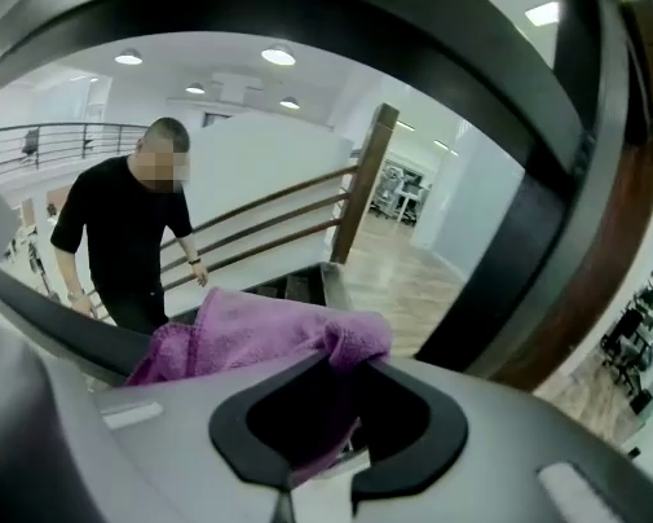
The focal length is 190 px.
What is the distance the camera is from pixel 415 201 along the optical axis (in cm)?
455.6

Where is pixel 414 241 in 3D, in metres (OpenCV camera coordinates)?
(1.390, -0.317, 2.871)

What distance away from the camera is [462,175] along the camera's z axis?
2376 millimetres

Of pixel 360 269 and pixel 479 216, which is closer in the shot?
pixel 360 269

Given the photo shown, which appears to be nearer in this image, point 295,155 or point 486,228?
point 295,155

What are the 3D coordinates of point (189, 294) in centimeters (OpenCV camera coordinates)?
(-128.6, 31.1, 162.6)

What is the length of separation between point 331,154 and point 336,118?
4.693m

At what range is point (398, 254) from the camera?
2.337m

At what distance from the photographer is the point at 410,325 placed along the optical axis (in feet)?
3.677

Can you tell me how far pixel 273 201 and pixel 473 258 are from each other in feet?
8.095

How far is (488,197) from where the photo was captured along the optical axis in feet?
6.388

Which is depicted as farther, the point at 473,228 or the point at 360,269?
the point at 473,228

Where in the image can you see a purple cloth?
(254, 332)

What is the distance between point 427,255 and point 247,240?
241.6cm

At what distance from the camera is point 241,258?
1533mm

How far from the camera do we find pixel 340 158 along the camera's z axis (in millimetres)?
1329

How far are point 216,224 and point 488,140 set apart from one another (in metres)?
3.441

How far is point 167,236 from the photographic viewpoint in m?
1.435
